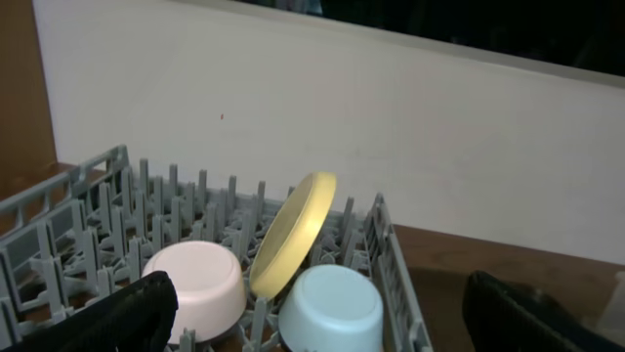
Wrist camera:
(1) Which one, up or down in the camera frame, makes the tool point straight at the light blue bowl at (330, 312)?
A) up
B) down
Solution: B
(2) Can you confirm the jaws are lined up with the round glossy yellow plate at (298, 221) to within 50 mm?
A) Yes
B) No
Solution: B
(3) Forward distance along the tool axis, fingertips to the white bowl at (200, 265)?
A) 350 mm
B) 193 mm
Solution: B
(4) Sideways distance, fingertips to the white bowl at (200, 265)?
A) 123 mm to the right
B) 123 mm to the left
Solution: B
(5) What lateral offset separates the light blue bowl at (330, 312) from the gripper's fingertips?
Solution: 16 mm to the right
(6) What advance is still needed to bring the fingertips level with the light blue bowl at (330, 312)?
A) 528 mm
B) 80 mm
C) 281 mm
D) 149 mm
Solution: D
(7) How far forward must the end effector still travel before its fingertips come level with the round glossy yellow plate at (298, 221)?
A) 119 mm
B) 207 mm
C) 360 mm
D) 68 mm
Solution: B
